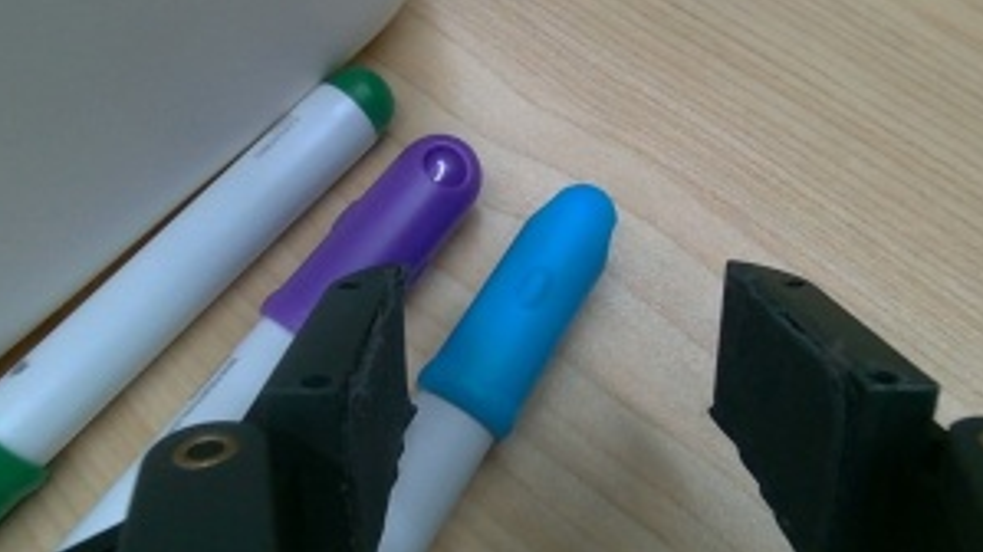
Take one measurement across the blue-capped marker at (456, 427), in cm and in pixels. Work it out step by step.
Actual span ≈ 1.3 cm
Edge pixels: (418, 405), (489, 446)
Span in pixels = √((489 − 418)² + (446 − 405)²) = 82 px
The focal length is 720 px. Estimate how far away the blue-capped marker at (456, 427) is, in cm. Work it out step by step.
Distance from the camera = focal length × actual span ÷ span in pixels = 720 × 1.3 ÷ 82 = 11.4 cm
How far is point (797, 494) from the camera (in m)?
0.077
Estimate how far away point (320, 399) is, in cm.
6.6
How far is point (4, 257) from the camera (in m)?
0.103
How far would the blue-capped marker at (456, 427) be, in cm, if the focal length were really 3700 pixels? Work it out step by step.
Distance from the camera = focal length × actual span ÷ span in pixels = 3700 × 1.3 ÷ 82 = 58.7 cm
